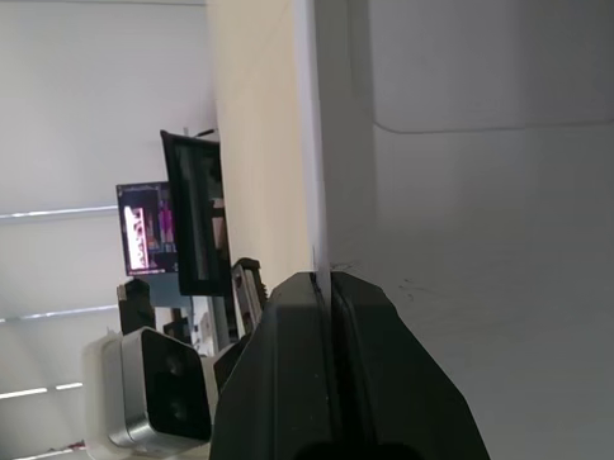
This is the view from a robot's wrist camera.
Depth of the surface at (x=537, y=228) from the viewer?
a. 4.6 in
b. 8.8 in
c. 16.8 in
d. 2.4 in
a. 4.6 in

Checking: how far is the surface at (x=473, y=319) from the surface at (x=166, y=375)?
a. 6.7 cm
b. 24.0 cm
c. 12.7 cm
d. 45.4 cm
c. 12.7 cm

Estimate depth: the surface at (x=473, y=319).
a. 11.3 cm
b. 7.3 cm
a. 11.3 cm

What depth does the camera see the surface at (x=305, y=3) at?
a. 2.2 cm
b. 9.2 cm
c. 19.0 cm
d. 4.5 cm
b. 9.2 cm

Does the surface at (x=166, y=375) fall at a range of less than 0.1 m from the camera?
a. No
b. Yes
a. No

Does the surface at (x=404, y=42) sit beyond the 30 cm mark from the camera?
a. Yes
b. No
b. No

